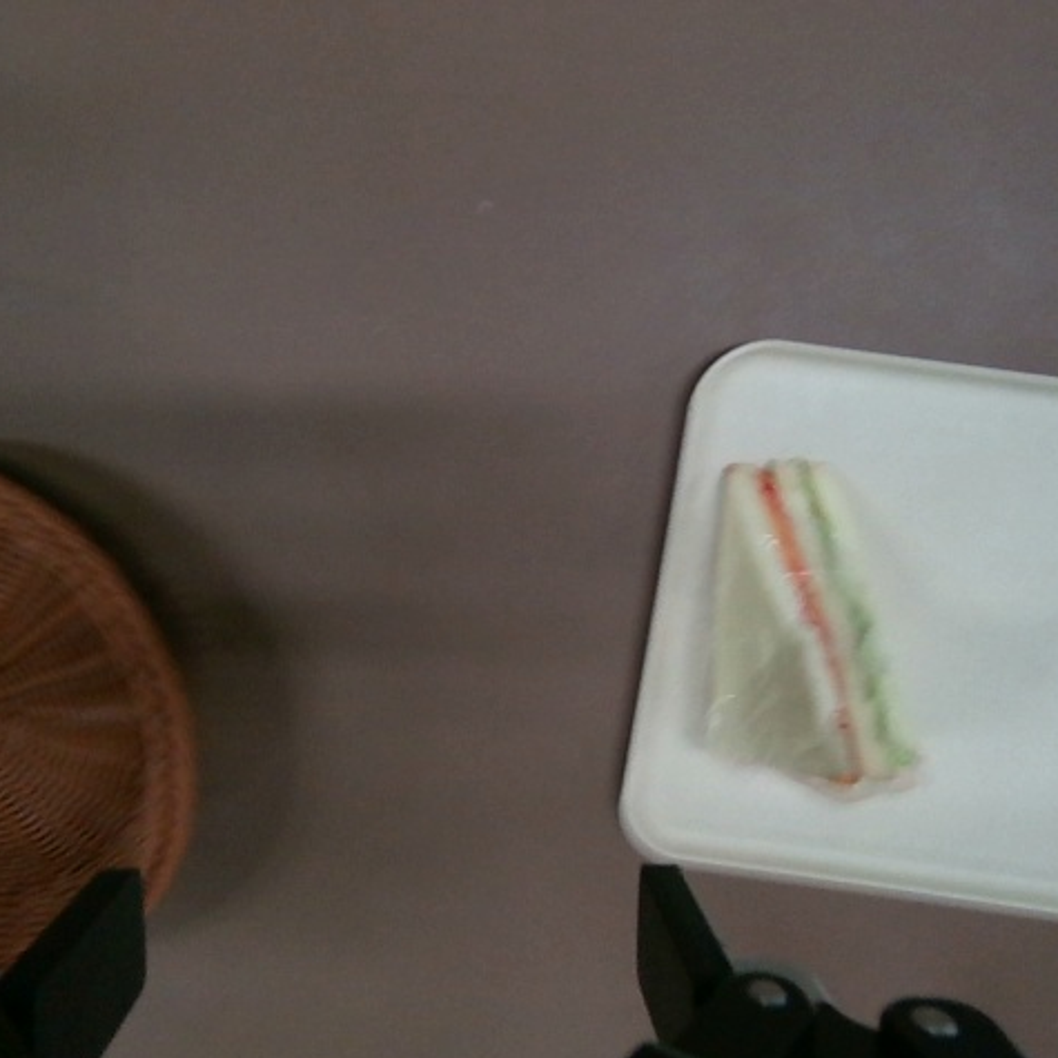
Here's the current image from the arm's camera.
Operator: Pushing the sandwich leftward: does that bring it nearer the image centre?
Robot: Yes.
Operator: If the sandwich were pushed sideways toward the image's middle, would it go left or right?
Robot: Left.
